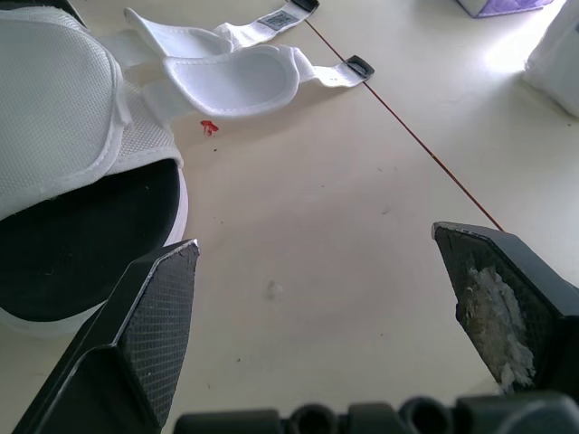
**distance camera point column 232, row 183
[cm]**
21.3 cm

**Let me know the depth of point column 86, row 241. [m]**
0.157 m

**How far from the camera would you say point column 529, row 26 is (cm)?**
37.9 cm

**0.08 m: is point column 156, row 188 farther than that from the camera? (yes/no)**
yes

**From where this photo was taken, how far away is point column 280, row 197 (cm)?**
21.3 cm

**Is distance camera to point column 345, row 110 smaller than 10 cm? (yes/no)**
no

